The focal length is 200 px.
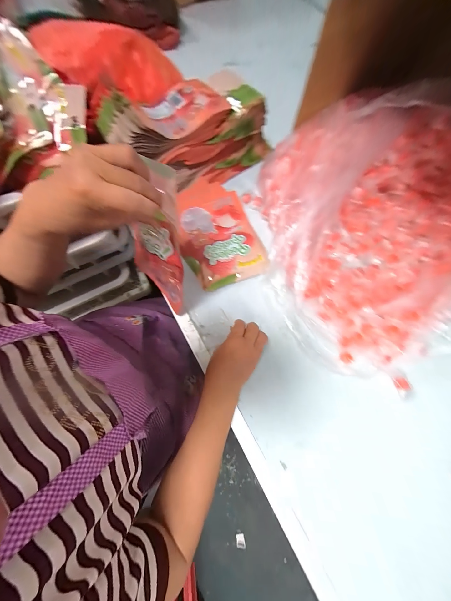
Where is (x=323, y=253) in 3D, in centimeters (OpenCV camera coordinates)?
(20.6, -9.9, 42.4)

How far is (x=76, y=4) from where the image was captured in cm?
52.5

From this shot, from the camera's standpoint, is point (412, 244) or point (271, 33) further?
point (271, 33)

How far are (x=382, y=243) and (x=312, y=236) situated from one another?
195 millimetres

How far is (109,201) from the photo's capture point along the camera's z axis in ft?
0.592

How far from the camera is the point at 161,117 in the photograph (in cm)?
43.4

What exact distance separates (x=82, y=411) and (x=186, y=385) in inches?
8.73

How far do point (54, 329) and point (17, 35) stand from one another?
1.654 feet

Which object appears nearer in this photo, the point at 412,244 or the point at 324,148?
the point at 324,148

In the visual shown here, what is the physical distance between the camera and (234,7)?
571 millimetres

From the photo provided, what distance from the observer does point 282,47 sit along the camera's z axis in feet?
2.042

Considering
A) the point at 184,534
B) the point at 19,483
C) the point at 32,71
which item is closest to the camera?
the point at 19,483

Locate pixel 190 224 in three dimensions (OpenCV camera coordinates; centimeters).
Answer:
(-7.7, -16.9, 44.7)

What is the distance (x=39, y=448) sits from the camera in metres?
0.170

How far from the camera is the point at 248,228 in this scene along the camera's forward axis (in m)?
0.449

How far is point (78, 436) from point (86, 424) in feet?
0.040

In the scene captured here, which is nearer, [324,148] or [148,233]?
[148,233]

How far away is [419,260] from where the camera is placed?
425 millimetres

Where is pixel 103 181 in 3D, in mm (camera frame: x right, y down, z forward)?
(-106, -104, 175)

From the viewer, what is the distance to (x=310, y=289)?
1.325 ft

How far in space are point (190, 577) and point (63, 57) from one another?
150.8 centimetres

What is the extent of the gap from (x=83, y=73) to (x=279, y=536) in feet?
4.919

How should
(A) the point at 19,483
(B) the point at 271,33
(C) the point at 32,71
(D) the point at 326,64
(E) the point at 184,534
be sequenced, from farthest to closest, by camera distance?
(B) the point at 271,33
(D) the point at 326,64
(C) the point at 32,71
(E) the point at 184,534
(A) the point at 19,483
